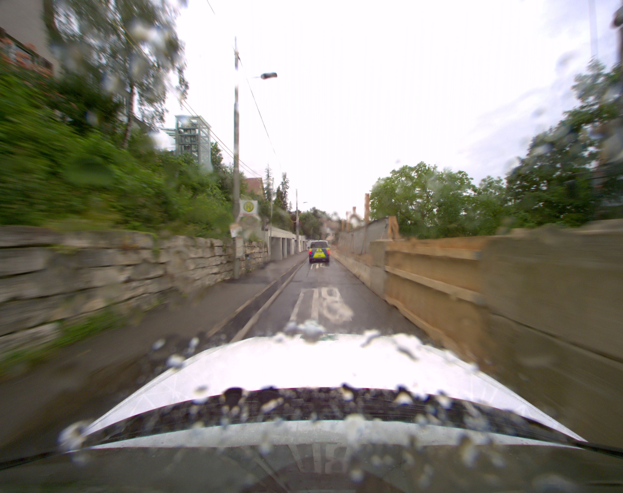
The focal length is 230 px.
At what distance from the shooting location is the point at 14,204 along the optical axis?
3.63 meters

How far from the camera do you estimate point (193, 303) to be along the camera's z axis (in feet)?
18.1

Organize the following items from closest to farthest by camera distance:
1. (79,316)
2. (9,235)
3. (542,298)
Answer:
(542,298) < (9,235) < (79,316)

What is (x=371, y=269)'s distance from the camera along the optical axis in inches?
305

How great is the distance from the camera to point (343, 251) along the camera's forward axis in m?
18.8

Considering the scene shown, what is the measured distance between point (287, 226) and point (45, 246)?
48.5 meters

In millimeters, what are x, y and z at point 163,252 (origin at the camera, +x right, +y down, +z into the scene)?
(-3819, 188, 5857)

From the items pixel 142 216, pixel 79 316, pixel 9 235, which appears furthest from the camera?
pixel 142 216

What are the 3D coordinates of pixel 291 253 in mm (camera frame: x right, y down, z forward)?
(-3329, 1194, 32096)

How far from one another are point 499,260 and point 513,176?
63.0 ft

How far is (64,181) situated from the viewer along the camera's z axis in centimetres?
495

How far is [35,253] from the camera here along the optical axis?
323 cm

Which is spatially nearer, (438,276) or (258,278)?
(438,276)

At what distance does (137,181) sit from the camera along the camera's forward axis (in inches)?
251

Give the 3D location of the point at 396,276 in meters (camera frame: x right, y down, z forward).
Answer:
(1.96, 0.75, 5.68)

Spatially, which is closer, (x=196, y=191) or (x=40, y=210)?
(x=40, y=210)

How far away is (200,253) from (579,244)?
27.1 ft

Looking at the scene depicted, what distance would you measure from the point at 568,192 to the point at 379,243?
4.15 meters

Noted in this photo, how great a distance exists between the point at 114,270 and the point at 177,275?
189 cm

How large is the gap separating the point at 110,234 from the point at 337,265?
12.8 metres

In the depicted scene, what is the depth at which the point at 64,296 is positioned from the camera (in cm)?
347

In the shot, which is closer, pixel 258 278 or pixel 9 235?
pixel 9 235

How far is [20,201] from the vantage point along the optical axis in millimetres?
3735
